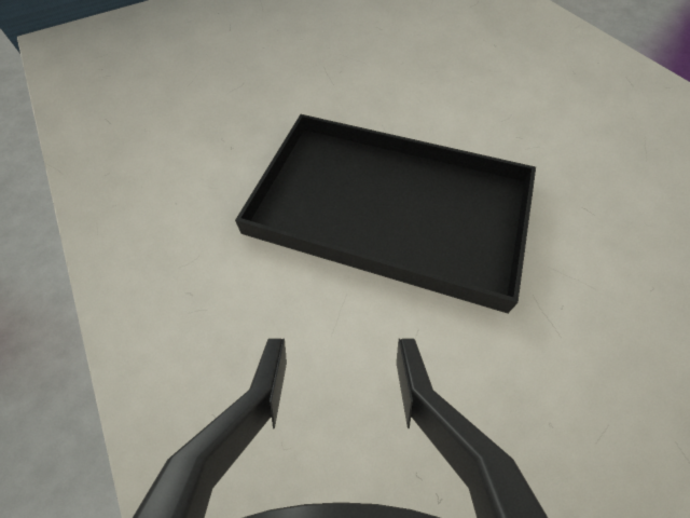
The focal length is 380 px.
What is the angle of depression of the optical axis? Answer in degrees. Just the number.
59
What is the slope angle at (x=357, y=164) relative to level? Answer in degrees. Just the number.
0
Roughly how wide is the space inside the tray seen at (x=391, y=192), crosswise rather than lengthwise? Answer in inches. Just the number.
5
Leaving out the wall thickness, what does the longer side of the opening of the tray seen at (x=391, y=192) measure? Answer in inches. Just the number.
9
